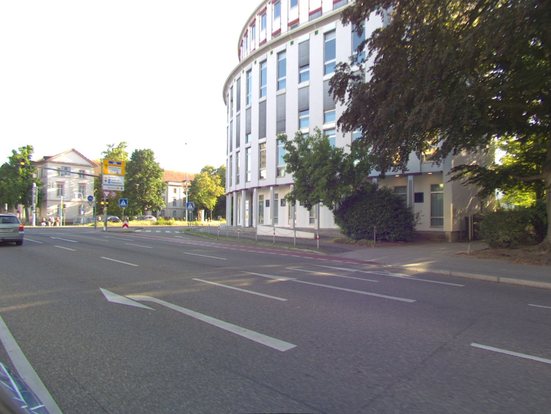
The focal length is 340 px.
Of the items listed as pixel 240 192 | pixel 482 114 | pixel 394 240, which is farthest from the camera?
pixel 240 192

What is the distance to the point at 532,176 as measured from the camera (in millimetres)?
11788

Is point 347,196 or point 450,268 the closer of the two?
point 450,268

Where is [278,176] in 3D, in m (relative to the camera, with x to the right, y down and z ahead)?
(0.28, -2.46, 28.82)

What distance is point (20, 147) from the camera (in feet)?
227

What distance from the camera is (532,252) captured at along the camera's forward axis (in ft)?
38.3

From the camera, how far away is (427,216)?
2185 cm

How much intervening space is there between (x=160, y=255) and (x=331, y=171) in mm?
9946

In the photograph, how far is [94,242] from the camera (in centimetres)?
1846

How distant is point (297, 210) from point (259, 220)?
5.58 metres

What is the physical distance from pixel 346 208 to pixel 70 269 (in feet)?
47.8

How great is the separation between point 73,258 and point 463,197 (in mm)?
20177

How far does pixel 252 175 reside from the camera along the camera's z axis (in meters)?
31.4

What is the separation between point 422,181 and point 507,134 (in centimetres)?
949

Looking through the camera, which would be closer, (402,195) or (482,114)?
(482,114)

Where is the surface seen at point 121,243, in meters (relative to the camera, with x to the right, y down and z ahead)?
(-8.06, 1.84, 18.22)

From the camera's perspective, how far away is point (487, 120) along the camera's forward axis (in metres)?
10.7

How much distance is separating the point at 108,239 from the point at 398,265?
16594mm

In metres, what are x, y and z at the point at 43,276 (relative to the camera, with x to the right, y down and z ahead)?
(-5.14, 1.51, 7.75)

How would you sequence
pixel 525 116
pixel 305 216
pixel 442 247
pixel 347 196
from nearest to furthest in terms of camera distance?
1. pixel 525 116
2. pixel 442 247
3. pixel 347 196
4. pixel 305 216

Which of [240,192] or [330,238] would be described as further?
[240,192]

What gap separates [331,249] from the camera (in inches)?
652

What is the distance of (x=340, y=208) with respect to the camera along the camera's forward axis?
883 inches
